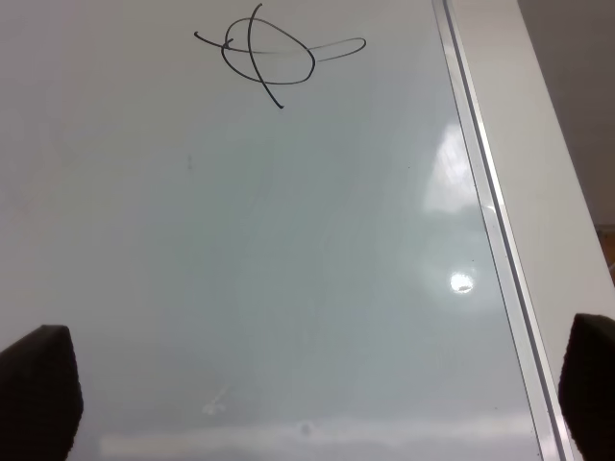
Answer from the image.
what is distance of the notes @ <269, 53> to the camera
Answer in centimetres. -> I'd say 50.5 centimetres.
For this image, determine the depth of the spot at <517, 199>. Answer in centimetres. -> 43.6 centimetres or so.
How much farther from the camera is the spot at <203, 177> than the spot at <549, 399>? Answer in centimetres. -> by 31.6 centimetres
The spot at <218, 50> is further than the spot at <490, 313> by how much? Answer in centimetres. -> It's 12.2 centimetres farther away.
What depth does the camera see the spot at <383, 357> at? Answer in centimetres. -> Estimated at 36.2 centimetres.
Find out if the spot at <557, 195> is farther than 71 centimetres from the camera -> no
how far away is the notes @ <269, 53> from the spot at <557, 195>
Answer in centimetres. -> That's roughly 26.4 centimetres.
